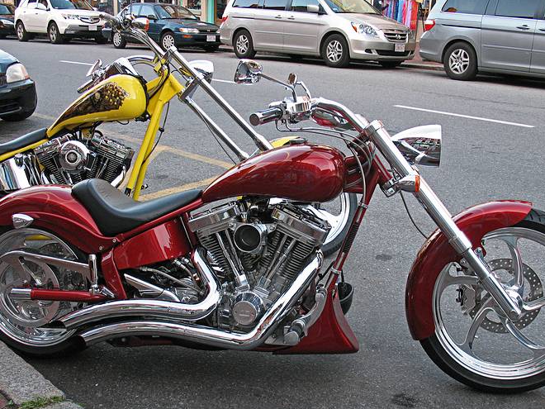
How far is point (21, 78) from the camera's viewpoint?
8.54 meters

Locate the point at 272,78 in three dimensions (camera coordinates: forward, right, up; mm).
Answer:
(2845, -2, 531)

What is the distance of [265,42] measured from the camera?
53.1ft

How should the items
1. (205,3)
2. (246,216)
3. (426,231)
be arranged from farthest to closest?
(205,3), (426,231), (246,216)

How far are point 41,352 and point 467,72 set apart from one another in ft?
36.9

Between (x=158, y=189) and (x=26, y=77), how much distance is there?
3779 mm

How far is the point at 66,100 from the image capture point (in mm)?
10506

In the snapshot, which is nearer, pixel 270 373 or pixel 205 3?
pixel 270 373

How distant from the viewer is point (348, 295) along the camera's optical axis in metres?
3.16

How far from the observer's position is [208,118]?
14.4ft

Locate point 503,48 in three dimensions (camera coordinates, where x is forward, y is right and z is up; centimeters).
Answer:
(1224, 424, 287)

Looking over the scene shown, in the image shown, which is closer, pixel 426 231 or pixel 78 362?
pixel 78 362

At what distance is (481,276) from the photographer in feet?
9.24

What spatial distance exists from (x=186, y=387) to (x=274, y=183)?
106 centimetres

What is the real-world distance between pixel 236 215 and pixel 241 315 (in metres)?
0.43

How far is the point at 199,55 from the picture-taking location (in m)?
18.6

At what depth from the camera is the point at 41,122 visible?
905 cm

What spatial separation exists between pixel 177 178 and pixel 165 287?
3.32 meters

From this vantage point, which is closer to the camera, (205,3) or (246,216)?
(246,216)

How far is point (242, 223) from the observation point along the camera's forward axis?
2.86 m

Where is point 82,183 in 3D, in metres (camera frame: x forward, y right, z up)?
(3.18, -0.89, 0.10)

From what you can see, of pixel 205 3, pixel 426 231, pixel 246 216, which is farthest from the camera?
pixel 205 3

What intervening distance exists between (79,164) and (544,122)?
6540 mm
